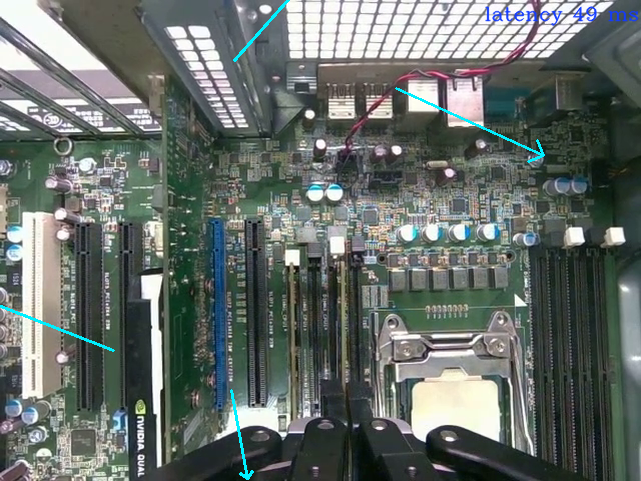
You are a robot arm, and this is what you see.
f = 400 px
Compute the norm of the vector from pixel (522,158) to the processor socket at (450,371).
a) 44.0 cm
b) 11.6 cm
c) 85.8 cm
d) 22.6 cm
b

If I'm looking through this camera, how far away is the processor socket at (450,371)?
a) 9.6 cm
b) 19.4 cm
b

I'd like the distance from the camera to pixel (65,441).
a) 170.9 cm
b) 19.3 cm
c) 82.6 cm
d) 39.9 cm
b

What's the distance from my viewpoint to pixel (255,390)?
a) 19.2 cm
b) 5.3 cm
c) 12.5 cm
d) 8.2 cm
a

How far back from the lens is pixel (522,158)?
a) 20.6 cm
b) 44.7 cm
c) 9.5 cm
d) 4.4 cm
a

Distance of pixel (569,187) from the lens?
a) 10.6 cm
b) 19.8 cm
b

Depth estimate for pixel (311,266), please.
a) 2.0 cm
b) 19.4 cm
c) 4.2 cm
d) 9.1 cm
b

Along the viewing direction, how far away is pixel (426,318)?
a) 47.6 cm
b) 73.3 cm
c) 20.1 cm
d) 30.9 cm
c

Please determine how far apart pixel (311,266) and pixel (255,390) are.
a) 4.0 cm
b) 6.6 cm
b

